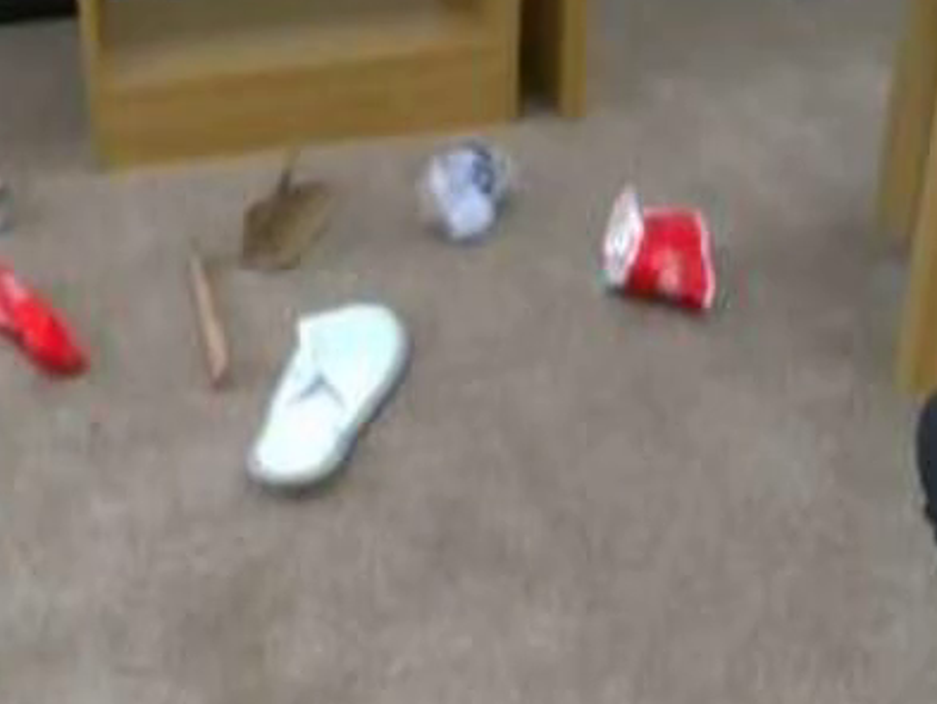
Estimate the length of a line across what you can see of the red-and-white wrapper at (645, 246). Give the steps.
Actual size ≈ 11.6 cm
Edges: (607, 235), (714, 266)
Apparent size = sqrt((714 - 607)^2 + (266 - 235)^2) = 111 px
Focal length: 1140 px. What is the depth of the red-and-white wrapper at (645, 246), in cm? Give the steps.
Depth = focal length * actual size / apparent size = 1140 * 11.6 / 111 = 119.1 cm
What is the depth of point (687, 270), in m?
1.185
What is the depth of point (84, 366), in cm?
115.0
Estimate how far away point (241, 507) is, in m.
0.979
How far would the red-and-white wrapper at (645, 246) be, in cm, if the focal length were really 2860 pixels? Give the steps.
Depth = focal length * actual size / apparent size = 2860 * 11.6 / 111 = 298.9 cm
